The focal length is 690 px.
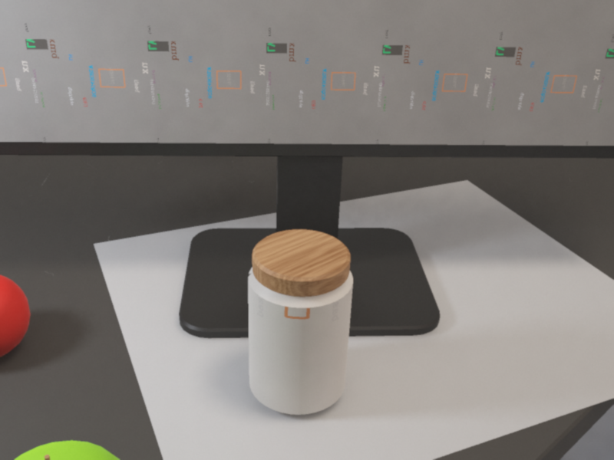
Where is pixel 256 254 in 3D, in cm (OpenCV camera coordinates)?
(-3.3, 1.6, 45.0)

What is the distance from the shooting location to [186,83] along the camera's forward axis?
534 millimetres

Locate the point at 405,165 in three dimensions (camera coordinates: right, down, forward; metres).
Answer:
(0.126, -0.083, 0.877)

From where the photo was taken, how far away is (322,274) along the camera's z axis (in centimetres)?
43.1

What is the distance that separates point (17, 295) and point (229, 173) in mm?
364

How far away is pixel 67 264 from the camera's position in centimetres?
64.7

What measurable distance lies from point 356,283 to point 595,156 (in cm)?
23.2

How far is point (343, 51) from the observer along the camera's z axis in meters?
0.529

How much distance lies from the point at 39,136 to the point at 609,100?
1.510ft

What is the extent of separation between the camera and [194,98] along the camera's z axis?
21.25 inches

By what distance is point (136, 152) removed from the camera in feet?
1.834

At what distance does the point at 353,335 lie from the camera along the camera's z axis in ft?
1.844

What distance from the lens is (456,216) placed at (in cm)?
75.7

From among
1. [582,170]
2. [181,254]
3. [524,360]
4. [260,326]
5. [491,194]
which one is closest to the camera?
[260,326]

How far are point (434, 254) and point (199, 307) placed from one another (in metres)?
0.246

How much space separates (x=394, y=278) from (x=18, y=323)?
1.039ft

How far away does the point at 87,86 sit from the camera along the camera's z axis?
53.0 cm

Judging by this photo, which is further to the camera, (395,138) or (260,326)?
(395,138)

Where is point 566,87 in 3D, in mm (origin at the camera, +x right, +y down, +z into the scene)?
(209, -115, 554)

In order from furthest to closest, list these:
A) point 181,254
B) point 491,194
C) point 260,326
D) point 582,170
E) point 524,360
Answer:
point 582,170 → point 491,194 → point 181,254 → point 524,360 → point 260,326

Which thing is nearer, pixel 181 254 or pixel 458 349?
pixel 458 349

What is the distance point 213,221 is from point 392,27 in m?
0.301

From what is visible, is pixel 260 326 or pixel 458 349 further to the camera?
pixel 458 349
